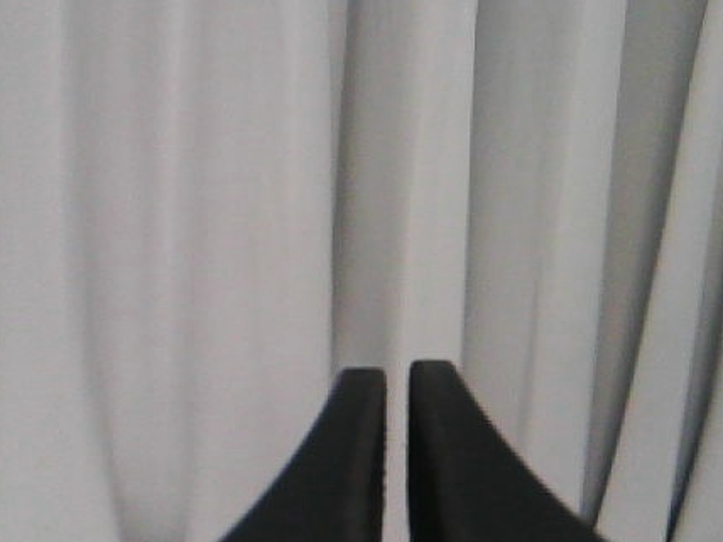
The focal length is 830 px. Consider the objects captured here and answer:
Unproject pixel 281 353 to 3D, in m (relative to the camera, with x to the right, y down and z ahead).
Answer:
(-0.063, 0.065, 0.666)

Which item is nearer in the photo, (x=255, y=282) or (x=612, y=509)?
(x=255, y=282)

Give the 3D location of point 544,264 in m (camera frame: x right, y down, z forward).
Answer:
(0.147, -0.005, 0.656)

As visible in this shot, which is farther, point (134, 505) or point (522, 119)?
point (134, 505)

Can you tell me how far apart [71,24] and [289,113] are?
157 mm

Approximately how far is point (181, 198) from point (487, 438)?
1.831 ft

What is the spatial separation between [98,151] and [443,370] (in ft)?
1.777

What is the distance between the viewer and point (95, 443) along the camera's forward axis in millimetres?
683

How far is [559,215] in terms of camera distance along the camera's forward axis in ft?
2.091

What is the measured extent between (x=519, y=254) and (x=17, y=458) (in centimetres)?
42.5

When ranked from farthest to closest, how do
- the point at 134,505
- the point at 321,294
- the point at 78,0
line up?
the point at 134,505 > the point at 321,294 > the point at 78,0

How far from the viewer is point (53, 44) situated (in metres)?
0.564

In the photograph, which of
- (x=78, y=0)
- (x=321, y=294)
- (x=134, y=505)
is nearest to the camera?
(x=78, y=0)

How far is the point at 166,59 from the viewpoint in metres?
0.593

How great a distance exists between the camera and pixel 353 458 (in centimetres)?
9.4

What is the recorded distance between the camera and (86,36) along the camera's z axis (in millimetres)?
579

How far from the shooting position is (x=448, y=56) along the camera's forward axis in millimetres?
582

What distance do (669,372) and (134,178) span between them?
45.9 cm

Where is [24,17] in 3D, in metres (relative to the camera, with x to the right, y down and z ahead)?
(-0.223, -0.168, 0.557)

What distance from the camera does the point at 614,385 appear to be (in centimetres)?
72.9

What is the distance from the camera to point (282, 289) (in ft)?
2.123

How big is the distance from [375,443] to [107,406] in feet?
2.046
